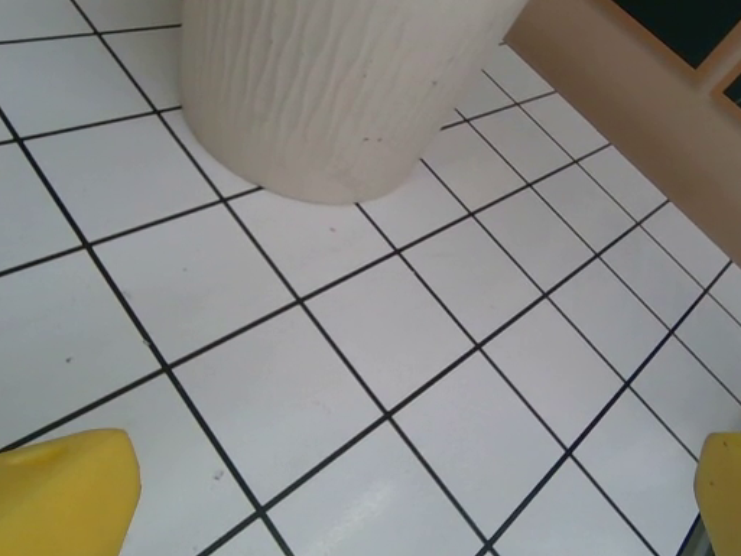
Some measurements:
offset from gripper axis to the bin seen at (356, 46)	Left 0.035 meters and up 0.031 meters.
